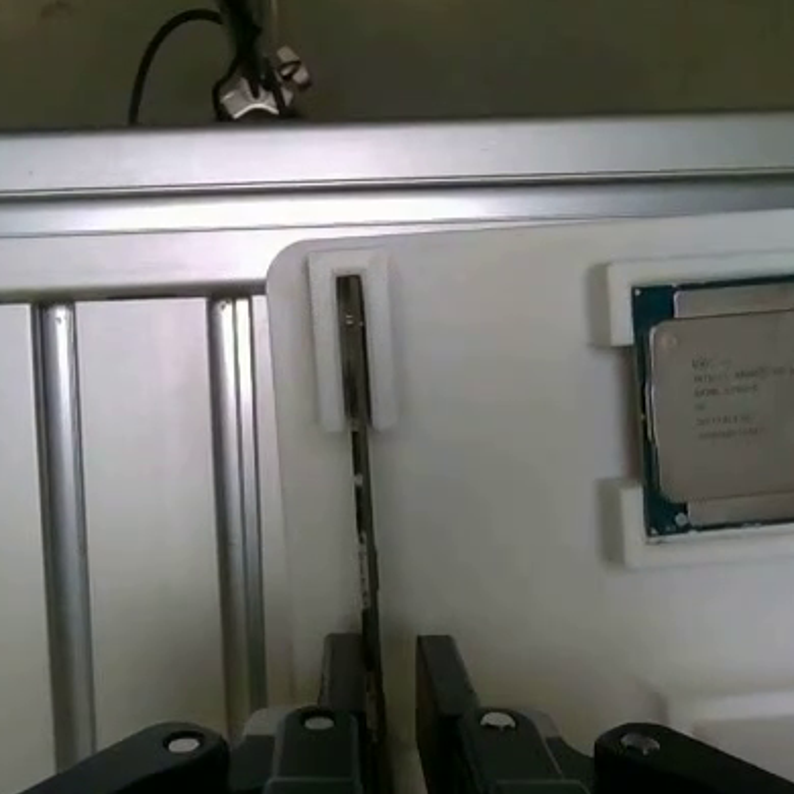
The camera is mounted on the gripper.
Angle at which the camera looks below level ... 82 deg
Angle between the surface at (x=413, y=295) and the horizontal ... 1 deg
